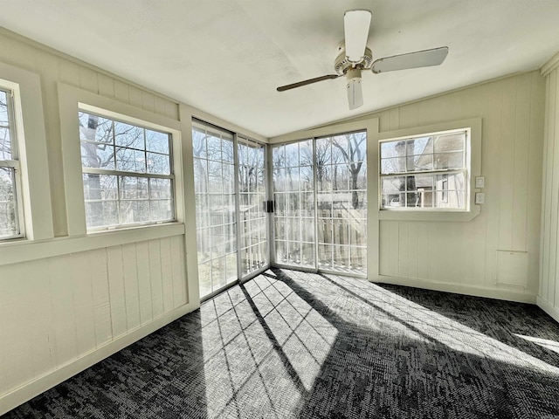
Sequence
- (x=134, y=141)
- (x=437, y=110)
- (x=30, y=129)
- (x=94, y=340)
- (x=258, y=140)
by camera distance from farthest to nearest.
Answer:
(x=258, y=140) → (x=437, y=110) → (x=134, y=141) → (x=94, y=340) → (x=30, y=129)

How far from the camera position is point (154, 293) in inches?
100

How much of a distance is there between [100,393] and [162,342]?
0.61 metres

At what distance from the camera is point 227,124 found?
349 centimetres

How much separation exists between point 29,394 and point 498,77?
5.26 metres

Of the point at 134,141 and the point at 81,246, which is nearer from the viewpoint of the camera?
the point at 81,246

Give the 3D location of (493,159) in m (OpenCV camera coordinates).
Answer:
(2.61, -0.61, 3.02)

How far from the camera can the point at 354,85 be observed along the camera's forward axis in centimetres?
194

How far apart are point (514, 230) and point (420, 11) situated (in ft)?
9.16

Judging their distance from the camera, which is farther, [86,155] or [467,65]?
[467,65]

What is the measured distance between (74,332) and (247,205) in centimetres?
257

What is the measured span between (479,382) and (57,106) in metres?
3.60

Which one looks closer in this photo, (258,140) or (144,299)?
(144,299)

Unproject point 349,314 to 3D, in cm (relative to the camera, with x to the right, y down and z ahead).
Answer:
(78, 116, 274)

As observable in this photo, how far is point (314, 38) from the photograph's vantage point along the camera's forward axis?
1842 millimetres

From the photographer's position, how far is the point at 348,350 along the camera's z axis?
6.93 feet

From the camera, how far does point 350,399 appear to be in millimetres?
1604

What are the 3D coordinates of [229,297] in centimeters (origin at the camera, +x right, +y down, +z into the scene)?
(-67, 117, 332)

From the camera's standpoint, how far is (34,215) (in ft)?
5.59

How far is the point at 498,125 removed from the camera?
9.80ft

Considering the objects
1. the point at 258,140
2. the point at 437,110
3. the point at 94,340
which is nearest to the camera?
the point at 94,340

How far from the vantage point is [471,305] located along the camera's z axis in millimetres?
2906

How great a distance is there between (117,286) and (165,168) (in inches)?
50.4
